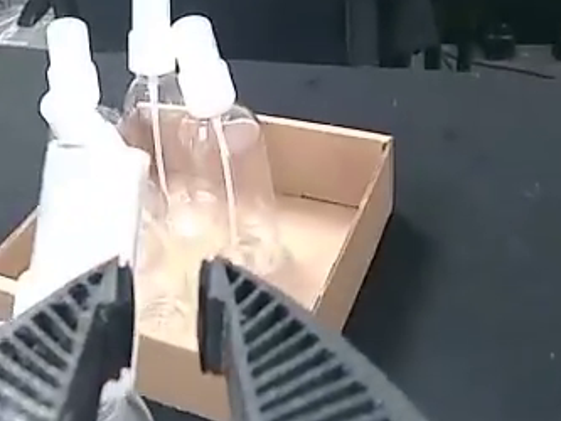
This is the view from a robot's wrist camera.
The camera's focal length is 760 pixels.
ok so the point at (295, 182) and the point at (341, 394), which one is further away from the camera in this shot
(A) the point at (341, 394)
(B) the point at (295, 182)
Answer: (B) the point at (295, 182)
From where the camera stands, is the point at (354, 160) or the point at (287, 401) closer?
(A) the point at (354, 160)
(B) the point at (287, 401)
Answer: (B) the point at (287, 401)
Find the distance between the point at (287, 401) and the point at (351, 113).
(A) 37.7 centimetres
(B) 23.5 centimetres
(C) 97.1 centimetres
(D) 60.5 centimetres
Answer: (A) 37.7 centimetres
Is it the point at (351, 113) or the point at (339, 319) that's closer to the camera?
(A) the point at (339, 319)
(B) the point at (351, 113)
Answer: (A) the point at (339, 319)
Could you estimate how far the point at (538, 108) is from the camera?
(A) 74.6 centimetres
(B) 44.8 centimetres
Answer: (B) 44.8 centimetres
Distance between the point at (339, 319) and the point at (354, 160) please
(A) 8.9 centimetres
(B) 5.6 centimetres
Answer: (A) 8.9 centimetres
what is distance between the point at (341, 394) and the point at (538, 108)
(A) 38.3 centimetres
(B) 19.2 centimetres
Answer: (A) 38.3 centimetres
